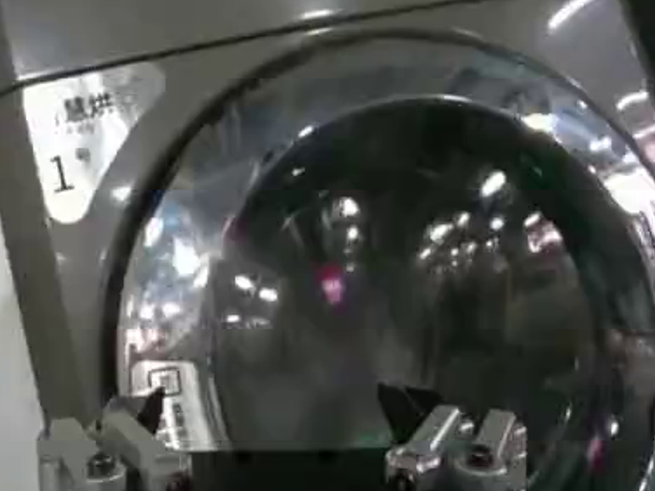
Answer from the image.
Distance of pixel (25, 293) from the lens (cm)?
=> 44.4 centimeters
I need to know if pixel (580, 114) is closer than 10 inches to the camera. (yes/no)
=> No
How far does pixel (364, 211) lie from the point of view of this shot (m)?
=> 0.554 meters
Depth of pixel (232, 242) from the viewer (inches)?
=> 18.9 inches
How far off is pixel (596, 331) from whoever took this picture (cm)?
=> 59.6 centimeters
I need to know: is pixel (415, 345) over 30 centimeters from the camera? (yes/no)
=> Yes
